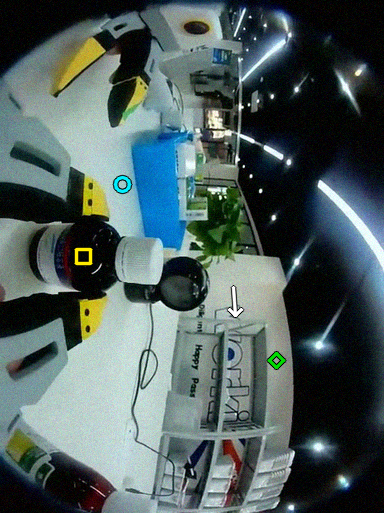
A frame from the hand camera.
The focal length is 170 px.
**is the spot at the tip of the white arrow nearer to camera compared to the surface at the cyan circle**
nope

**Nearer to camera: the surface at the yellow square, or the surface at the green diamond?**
the surface at the yellow square

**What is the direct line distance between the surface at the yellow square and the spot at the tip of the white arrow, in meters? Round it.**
2.9 m

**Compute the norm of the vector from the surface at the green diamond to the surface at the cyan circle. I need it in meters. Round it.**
3.0 m

